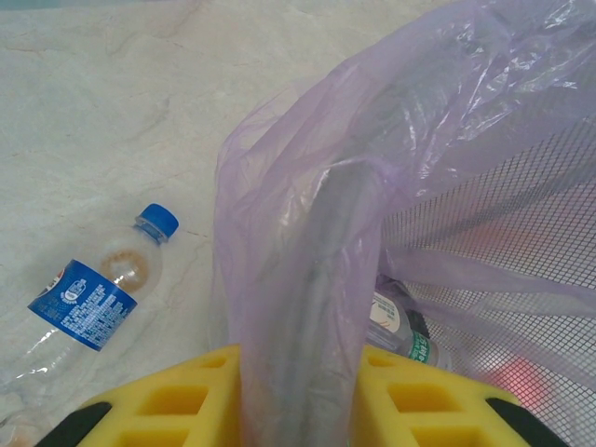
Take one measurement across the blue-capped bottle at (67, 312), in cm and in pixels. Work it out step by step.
True span: about 5.4 cm
Opposite edges: (44, 289), (102, 346)
Span in the image = sqrt((102 - 44)^2 + (346 - 289)^2) = 81 px
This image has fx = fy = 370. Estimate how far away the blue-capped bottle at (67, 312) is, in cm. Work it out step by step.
Distance = focal length * true span / span in the image = 370 * 5.4 / 81 = 24.7 cm
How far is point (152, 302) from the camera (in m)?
0.308
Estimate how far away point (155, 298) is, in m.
0.310
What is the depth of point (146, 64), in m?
0.364
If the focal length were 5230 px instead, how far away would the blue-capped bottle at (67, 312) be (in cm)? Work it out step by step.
Distance = focal length * true span / span in the image = 5230 * 5.4 / 81 = 348.7 cm
